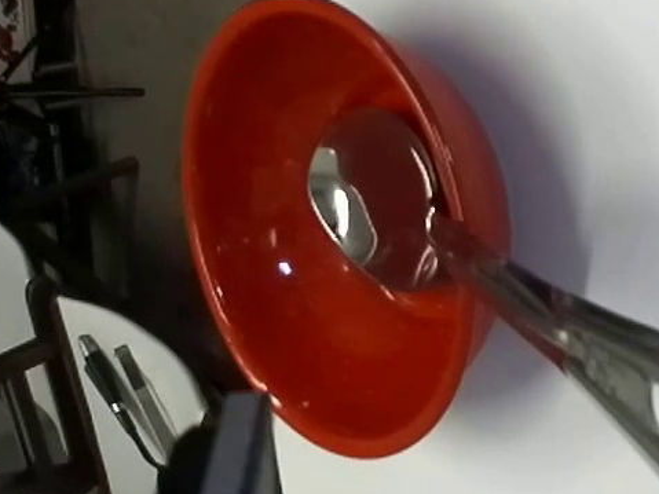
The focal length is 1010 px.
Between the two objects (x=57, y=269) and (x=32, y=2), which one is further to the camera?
(x=32, y=2)

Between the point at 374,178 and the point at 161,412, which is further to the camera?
the point at 161,412

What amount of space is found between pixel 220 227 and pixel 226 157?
3.0 centimetres

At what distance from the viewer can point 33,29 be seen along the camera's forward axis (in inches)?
76.37

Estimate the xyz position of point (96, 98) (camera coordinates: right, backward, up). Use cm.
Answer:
(-44.9, -198.7, 28.5)

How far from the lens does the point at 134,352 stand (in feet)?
4.26

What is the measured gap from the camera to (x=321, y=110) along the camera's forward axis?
15.18 inches

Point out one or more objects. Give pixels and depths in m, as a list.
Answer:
- red bowl [354, 374]: 0.389 m

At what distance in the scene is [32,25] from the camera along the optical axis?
1934 millimetres

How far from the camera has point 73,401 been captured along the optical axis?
150.3 cm

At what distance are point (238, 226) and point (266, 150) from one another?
0.112 ft

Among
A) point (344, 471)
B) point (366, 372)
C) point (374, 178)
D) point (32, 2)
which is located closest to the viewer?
point (374, 178)

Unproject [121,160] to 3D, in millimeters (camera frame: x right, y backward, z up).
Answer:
(-392, -1935, 162)

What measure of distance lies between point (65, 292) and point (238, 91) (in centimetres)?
111.1

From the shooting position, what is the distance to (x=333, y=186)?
0.37 metres

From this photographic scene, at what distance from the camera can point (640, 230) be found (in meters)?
0.31

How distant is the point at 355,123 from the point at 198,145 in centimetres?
7.0

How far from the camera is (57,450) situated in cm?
156.5
